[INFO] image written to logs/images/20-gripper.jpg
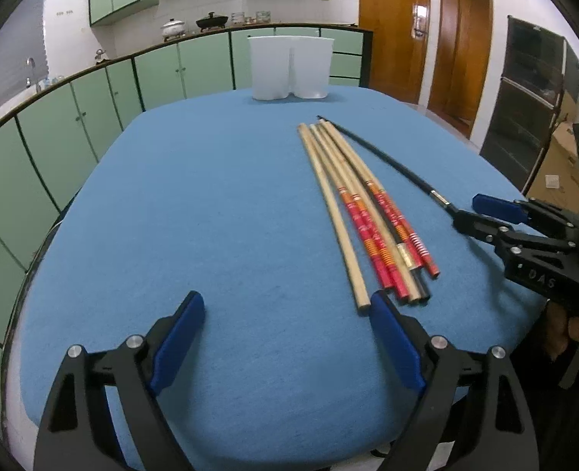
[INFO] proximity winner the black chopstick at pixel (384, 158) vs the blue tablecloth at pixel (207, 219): The blue tablecloth
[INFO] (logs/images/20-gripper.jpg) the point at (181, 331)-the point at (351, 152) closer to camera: The point at (181, 331)
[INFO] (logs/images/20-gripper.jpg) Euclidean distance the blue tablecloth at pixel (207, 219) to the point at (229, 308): 74 mm
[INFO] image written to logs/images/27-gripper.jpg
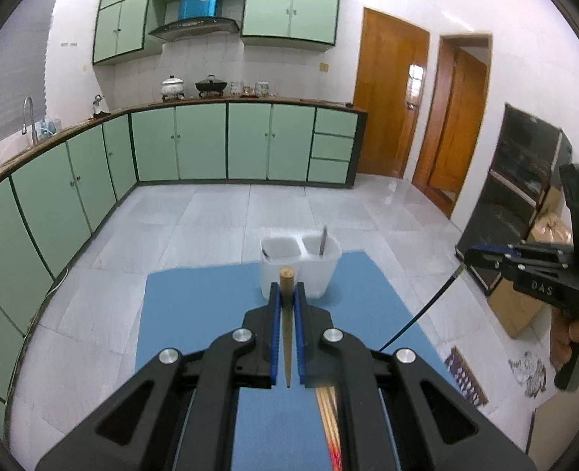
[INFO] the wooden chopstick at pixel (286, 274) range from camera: 116 mm
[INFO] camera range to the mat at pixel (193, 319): 413 mm
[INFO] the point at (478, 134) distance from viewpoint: 1500 mm
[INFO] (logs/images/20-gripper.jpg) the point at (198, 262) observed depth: 139 mm
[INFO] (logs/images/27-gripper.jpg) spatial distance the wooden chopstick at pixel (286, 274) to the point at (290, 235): 351 mm
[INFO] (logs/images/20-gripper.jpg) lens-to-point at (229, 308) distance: 119 mm
